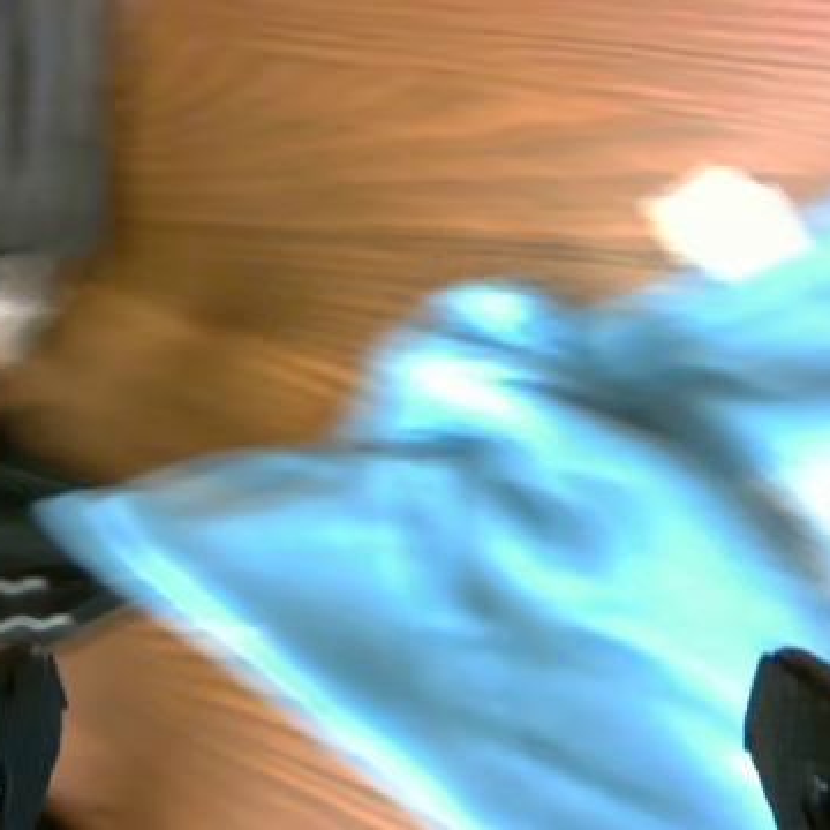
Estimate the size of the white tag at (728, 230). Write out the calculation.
Physical size ≈ 3.7 cm
Opposite edges: (698, 169), (751, 275)
Apparent size = √((751 − 698)² + (275 − 169)²) = 119 px
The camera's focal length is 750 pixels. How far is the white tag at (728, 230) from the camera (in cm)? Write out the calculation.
Depth = focal length × physical size / apparent size = 750 × 3.7 / 119 = 23.3 cm
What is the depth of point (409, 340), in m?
0.296
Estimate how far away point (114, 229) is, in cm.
36.9
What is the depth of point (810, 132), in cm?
21.6
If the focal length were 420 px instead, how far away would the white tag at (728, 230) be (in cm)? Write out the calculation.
Depth = focal length × physical size / apparent size = 420 × 3.7 / 119 = 13.1 cm
